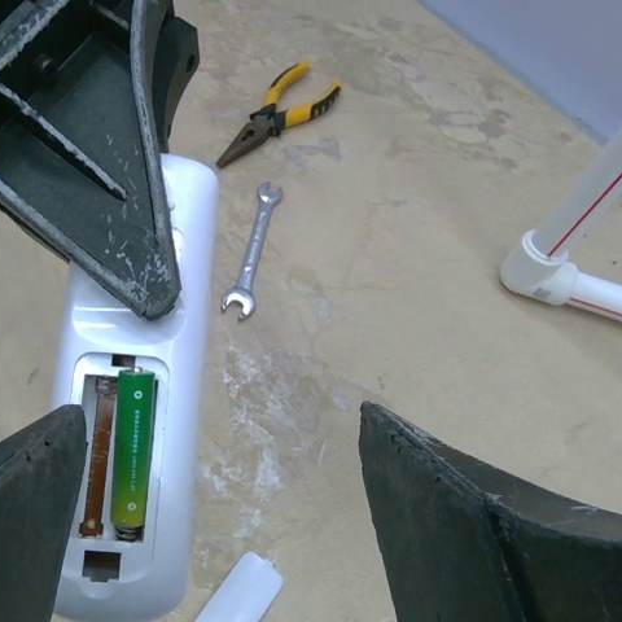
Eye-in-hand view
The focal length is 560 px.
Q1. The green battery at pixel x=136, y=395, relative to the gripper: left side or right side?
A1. Left.

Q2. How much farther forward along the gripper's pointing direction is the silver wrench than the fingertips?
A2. 21.6 centimetres.

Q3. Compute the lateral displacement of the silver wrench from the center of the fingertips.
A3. Right 1.0 centimetres.

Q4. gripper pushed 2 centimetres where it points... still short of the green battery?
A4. No.

